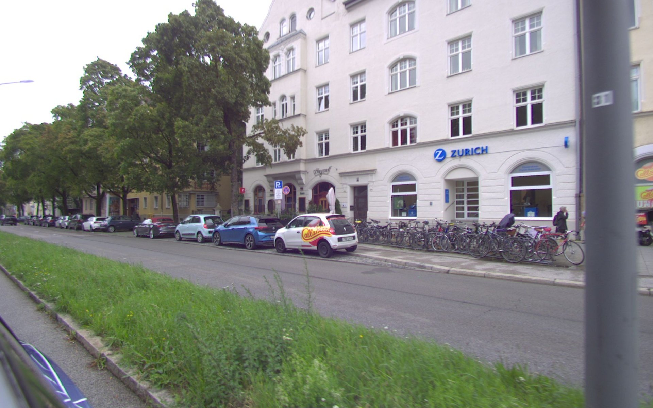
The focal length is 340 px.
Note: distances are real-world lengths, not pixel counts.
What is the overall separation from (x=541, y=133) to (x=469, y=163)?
3.51 meters

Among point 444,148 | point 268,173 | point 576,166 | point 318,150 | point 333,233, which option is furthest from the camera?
point 268,173

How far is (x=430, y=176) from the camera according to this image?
19.9 metres

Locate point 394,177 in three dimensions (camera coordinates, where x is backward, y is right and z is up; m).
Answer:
(-21.64, 4.65, 1.54)

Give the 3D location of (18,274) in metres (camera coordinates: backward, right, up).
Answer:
(-7.23, -6.45, -1.49)

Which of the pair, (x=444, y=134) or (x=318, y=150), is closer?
(x=444, y=134)

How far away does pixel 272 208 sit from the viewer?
29158 mm

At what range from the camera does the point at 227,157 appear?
22843 millimetres

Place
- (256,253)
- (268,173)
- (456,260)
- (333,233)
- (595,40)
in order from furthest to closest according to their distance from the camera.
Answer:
1. (268,173)
2. (256,253)
3. (333,233)
4. (456,260)
5. (595,40)

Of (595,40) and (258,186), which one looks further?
(258,186)

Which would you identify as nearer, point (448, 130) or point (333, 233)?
point (333, 233)

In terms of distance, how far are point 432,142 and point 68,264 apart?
707 inches

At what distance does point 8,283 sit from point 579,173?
20174mm

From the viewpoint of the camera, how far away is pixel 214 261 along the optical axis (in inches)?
449

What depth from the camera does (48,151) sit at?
125ft

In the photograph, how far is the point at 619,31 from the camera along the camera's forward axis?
146cm

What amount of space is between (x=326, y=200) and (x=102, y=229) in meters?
20.7

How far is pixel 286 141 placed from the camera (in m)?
20.9

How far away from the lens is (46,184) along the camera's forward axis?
4944 centimetres

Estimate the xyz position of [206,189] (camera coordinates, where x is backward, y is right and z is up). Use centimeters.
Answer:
(-4060, -1371, 150)

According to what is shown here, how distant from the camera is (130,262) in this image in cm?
1086

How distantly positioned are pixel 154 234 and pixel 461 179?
19.2 m

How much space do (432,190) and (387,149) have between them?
157 inches
